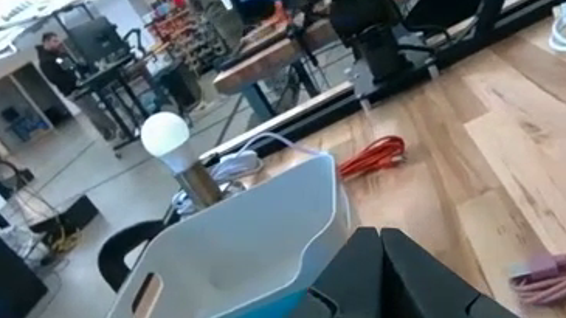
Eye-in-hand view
Prompt: How does the arm need to move the fingertips, in the gripper frame, to reach the white bin near <227, 270> in cm?
Response: left by 12.2, down by 21.3 and forward by 35.2

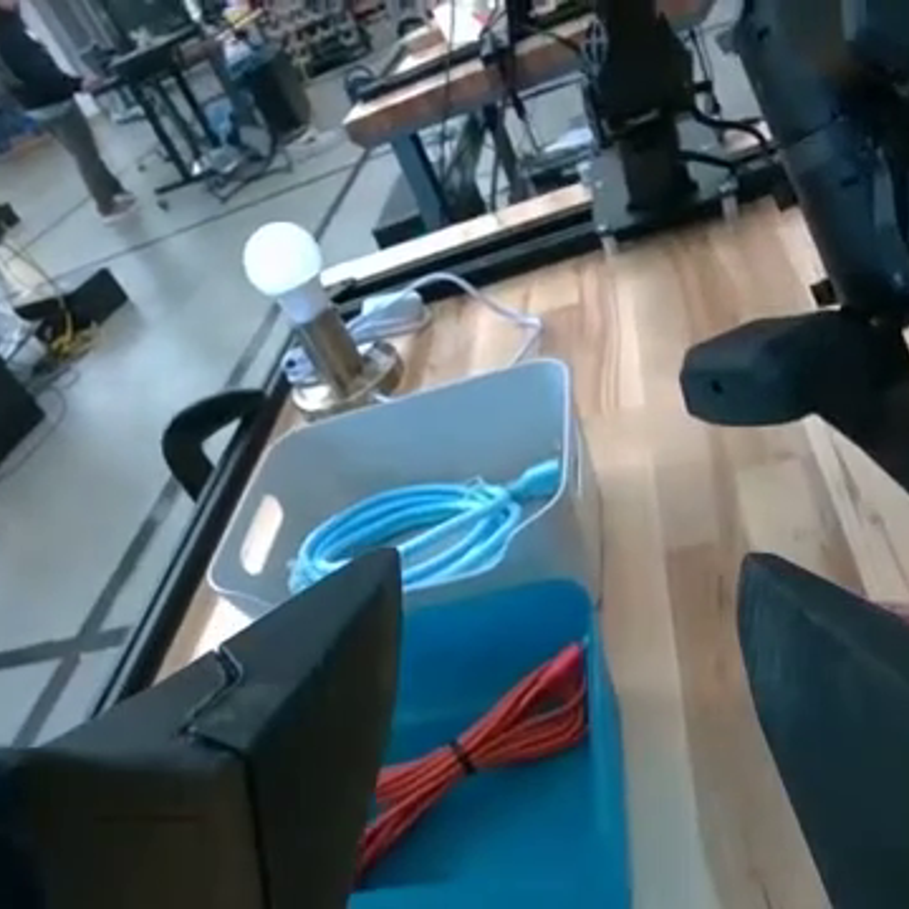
Prompt: How does the arm need to move the fingertips, in the gripper frame, to reach the blue bin near <516, 844> in cm?
Response: left by 0.5, down by 21.5 and forward by 17.3

